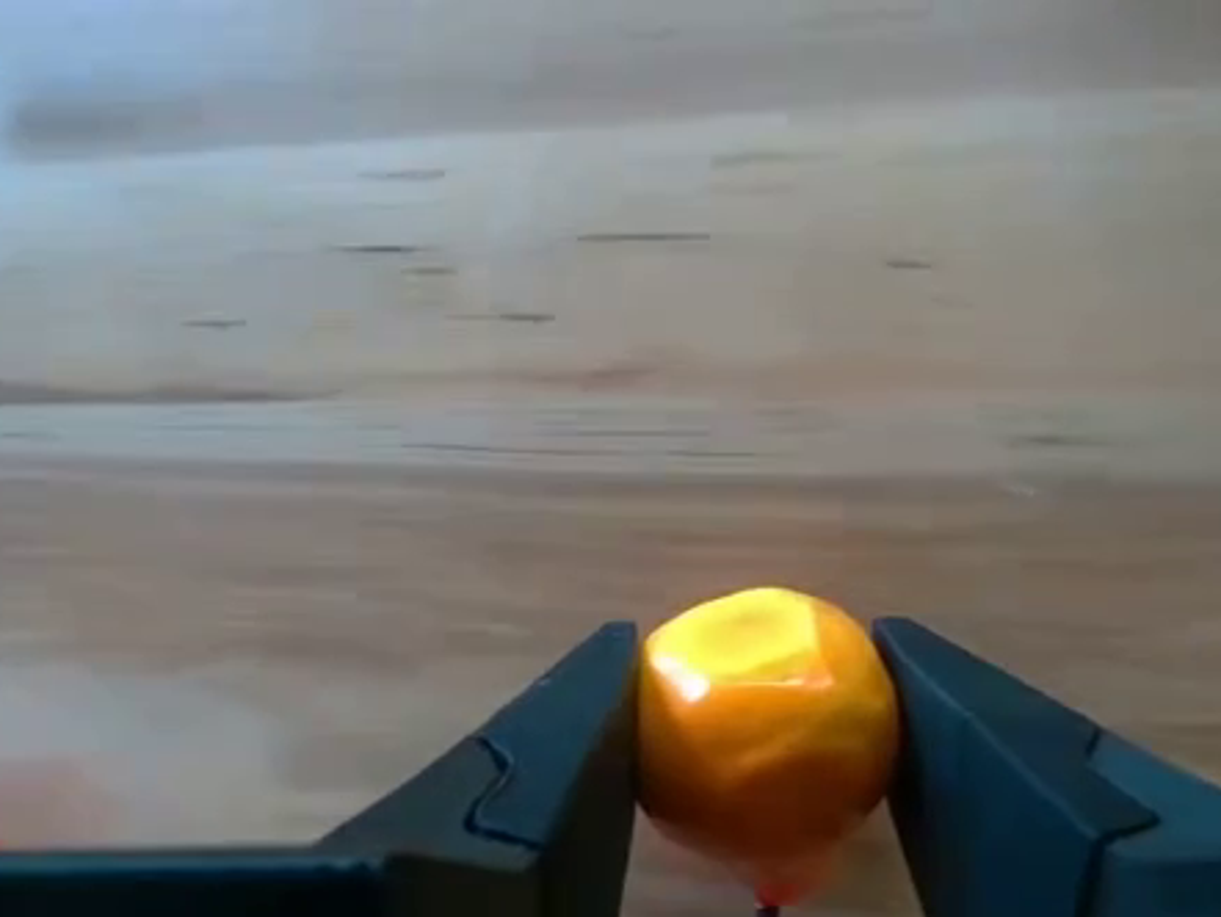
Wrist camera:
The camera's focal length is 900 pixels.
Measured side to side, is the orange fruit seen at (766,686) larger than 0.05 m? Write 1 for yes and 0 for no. 0
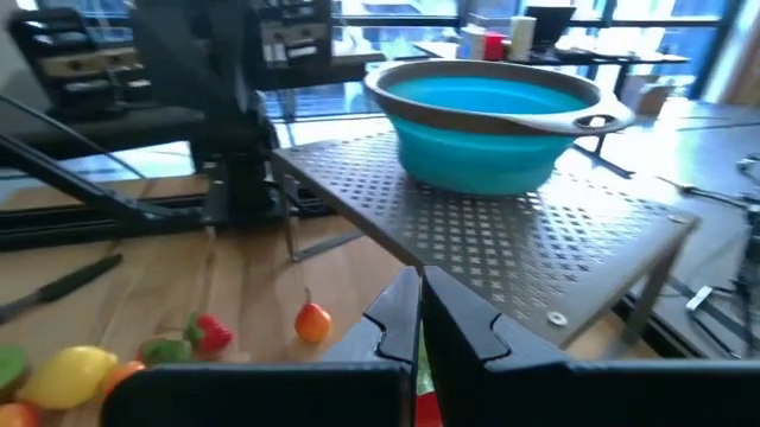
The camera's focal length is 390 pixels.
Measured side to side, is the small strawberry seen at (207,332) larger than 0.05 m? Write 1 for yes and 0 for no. 0
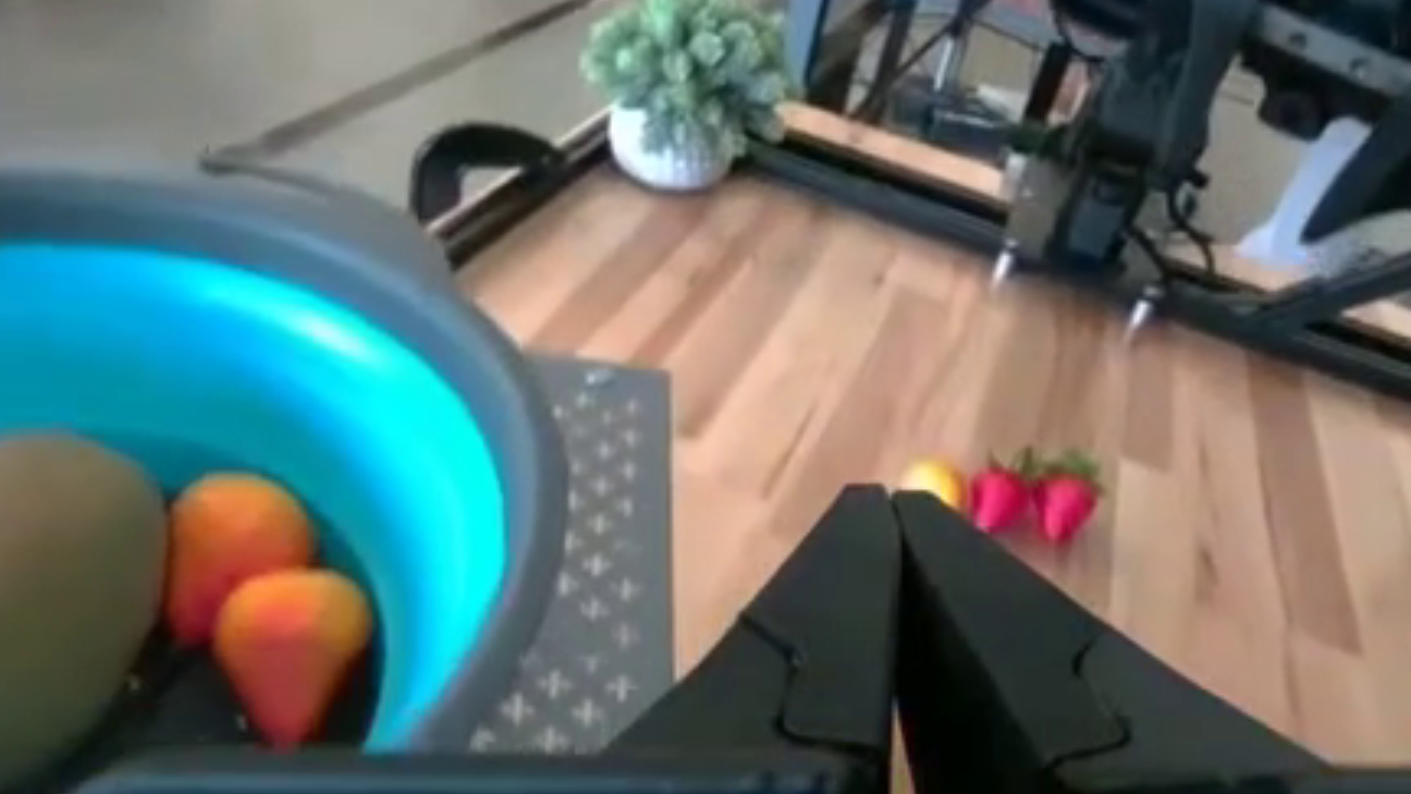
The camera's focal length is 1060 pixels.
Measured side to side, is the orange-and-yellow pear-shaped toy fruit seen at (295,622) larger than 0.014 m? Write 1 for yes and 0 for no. 1
